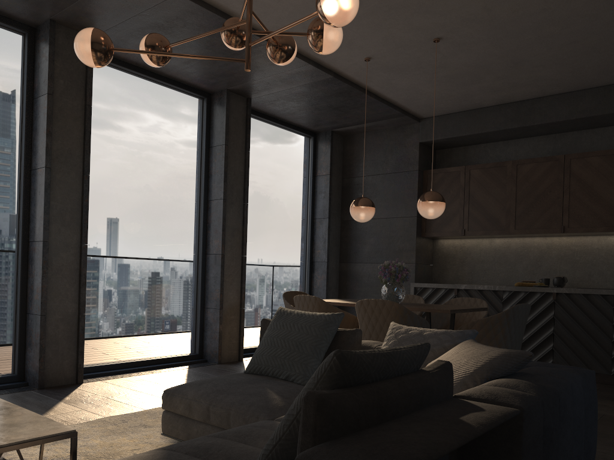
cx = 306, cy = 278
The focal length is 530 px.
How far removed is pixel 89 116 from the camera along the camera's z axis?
4.56m

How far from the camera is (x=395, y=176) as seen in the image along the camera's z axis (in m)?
6.98

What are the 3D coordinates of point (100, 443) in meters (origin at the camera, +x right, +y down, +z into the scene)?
(-1.15, 0.92, 2.94)

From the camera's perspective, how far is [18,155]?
4.40 m

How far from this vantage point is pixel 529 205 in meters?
6.04

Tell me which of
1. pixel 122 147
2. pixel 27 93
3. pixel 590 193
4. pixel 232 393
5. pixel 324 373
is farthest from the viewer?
pixel 590 193

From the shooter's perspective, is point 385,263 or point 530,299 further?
point 530,299

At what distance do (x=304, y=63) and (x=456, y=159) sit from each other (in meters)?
2.83

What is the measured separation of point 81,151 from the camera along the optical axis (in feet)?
14.9

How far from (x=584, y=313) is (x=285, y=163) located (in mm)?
3973

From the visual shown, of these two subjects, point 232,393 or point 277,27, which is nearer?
point 232,393

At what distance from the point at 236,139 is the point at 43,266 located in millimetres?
2579

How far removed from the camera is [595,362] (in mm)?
5387

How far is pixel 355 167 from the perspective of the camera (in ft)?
24.2

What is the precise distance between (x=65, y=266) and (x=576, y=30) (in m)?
4.64

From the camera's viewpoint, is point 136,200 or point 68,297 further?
point 136,200

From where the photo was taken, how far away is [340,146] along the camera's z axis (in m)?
7.47

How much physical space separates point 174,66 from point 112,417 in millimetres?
3458

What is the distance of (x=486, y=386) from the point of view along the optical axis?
6.38 feet

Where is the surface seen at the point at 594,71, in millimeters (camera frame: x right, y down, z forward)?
(2774, -1999, 5109)

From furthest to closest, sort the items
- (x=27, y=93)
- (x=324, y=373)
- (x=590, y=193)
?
(x=590, y=193), (x=27, y=93), (x=324, y=373)

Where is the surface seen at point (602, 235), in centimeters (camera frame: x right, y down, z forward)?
(328, -47, 587)

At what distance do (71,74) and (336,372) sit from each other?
13.7 ft
